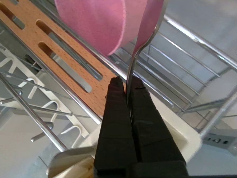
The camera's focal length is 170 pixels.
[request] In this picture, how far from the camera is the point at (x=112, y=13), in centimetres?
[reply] Estimated at 22.6 centimetres.
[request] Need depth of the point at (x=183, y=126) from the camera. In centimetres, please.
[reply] Around 15.5 centimetres.
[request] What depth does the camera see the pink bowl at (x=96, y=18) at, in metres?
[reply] Depth: 0.237 metres.
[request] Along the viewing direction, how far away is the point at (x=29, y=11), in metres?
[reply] Approximately 0.219 metres.
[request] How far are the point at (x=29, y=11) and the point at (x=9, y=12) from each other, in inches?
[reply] About 1.5 inches apart.
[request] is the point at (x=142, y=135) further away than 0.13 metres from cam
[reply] no
